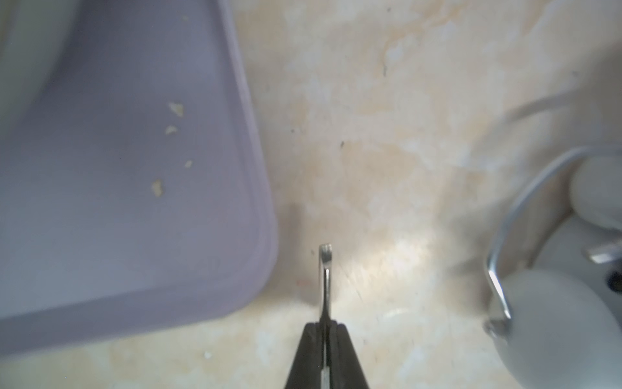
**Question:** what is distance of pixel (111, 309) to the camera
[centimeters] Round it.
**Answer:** The camera is 9 centimeters from pixel (111, 309).

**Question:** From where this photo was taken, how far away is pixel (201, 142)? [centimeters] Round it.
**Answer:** Looks like 8 centimeters.

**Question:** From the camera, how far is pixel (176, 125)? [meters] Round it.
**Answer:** That's 0.07 meters.

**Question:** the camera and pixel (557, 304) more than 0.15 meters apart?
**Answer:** no

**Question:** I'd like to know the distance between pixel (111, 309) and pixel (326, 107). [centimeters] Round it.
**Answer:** Looks like 12 centimeters.

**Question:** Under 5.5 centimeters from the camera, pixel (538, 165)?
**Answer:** no

